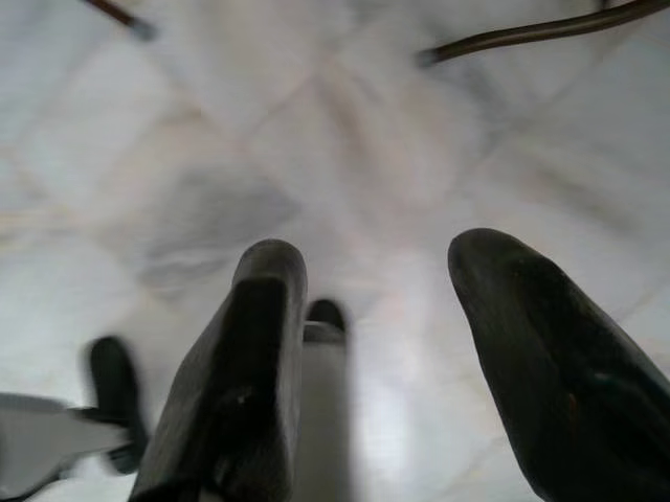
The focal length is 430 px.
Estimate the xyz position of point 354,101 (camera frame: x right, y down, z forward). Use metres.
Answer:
(0.028, -0.223, 0.649)

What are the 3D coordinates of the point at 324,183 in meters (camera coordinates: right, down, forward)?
(-0.018, -0.096, 0.639)

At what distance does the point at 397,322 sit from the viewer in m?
0.630

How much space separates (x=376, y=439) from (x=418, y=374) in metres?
0.113

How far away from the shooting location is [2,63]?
0.765 meters

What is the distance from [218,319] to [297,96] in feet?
2.089

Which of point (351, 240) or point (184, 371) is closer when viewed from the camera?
point (184, 371)

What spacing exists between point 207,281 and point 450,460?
17.55 inches

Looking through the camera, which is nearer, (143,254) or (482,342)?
(482,342)

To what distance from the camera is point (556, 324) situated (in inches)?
2.46

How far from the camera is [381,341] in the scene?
2.062 feet

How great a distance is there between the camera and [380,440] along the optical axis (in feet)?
2.040

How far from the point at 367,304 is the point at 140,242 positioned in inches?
14.10

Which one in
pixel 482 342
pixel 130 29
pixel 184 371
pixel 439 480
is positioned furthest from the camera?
pixel 130 29

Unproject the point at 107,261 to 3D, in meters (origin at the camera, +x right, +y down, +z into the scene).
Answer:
(-0.349, 0.023, 0.643)

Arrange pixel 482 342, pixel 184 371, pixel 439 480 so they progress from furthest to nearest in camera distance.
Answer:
1. pixel 439 480
2. pixel 482 342
3. pixel 184 371

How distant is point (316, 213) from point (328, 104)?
17.2 cm

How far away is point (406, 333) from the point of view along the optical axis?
62.9 centimetres

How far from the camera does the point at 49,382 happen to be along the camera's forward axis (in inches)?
25.00

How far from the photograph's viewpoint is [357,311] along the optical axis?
62.9cm

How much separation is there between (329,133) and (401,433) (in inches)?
18.15

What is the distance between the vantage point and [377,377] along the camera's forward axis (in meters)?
0.627

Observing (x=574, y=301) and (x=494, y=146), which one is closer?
(x=574, y=301)
